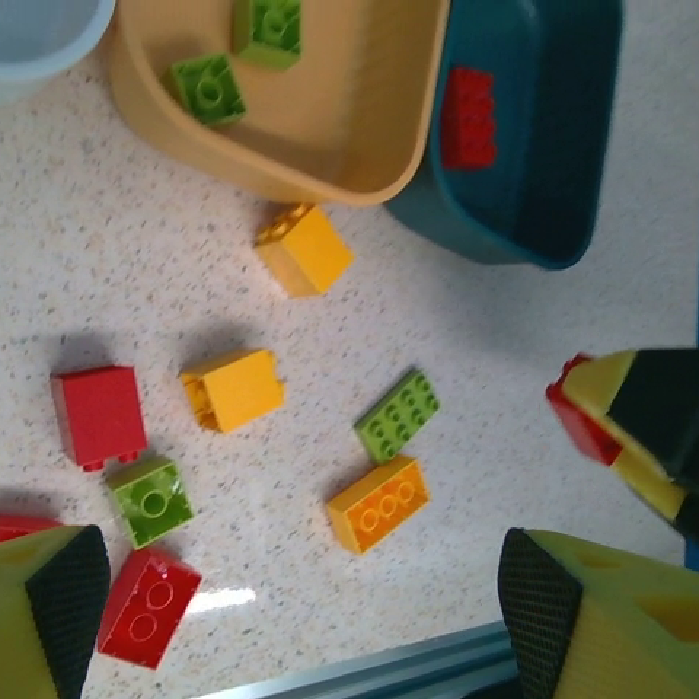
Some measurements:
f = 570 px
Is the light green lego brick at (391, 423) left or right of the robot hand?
right
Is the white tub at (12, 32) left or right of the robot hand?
left
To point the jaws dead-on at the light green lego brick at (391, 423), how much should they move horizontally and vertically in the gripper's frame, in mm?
56 right, 135 down
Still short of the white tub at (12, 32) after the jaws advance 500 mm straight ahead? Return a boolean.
False
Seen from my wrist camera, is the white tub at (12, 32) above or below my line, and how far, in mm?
85 up
